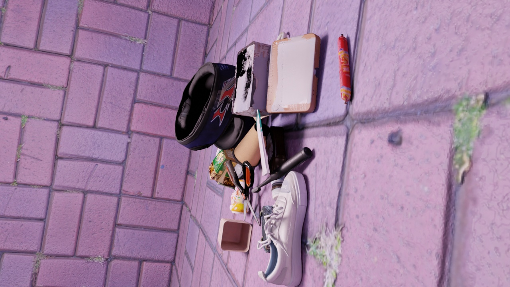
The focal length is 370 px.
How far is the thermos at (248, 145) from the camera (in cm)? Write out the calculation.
Edge pixels: (251, 126), (256, 166)
True size parallel to the image plane ≈ 12.1 cm
Apparent size = sqrt((256 - 251)^2 + (166 - 126)^2) = 40 px
Distance = focal length * true size / apparent size = 370 * 12.1 / 40 = 111.9 cm
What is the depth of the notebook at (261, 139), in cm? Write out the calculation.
Edge pixels: (258, 109), (265, 176)
True size parallel to the image plane ≈ 16.9 cm
Apparent size = sqrt((265 - 258)^2 + (176 - 109)^2) = 67 px
Distance = focal length * true size / apparent size = 370 * 16.9 / 67 = 93.3 cm
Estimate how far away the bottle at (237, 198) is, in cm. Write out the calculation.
Edge pixels: (239, 179), (238, 214)
True size parallel to the image plane ≈ 11.1 cm
Apparent size = sqrt((239 - 238)^2 + (214 - 179)^2) = 35 px
Distance = focal length * true size / apparent size = 370 * 11.1 / 35 = 117.3 cm
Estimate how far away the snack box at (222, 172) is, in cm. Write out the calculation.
Edge pixels: (228, 149), (228, 187)
True size parallel to the image plane ≈ 14.0 cm
Apparent size = 187 - 149 = 38 px
Distance = focal length * true size / apparent size = 370 * 14.0 / 38 = 136.3 cm
